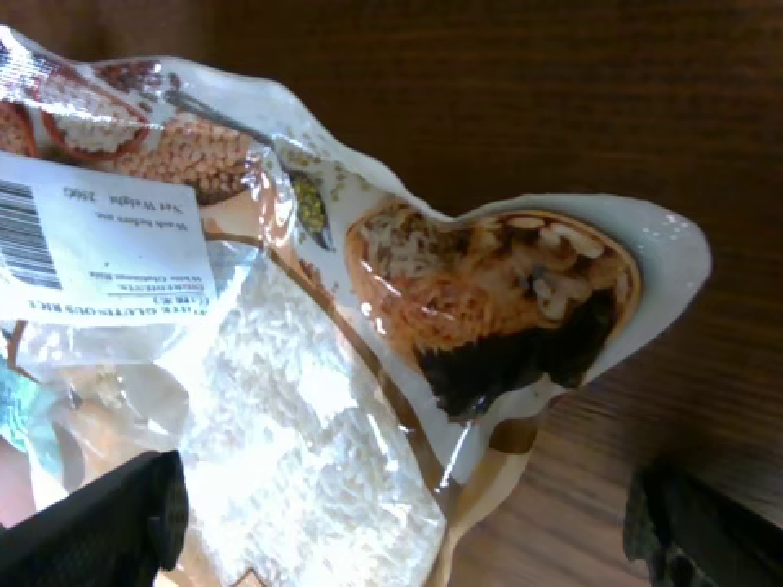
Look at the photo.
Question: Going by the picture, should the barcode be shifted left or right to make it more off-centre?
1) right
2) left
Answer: 2

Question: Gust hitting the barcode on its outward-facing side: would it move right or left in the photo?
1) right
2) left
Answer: 1

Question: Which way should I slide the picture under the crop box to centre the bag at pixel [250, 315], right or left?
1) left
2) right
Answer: 2

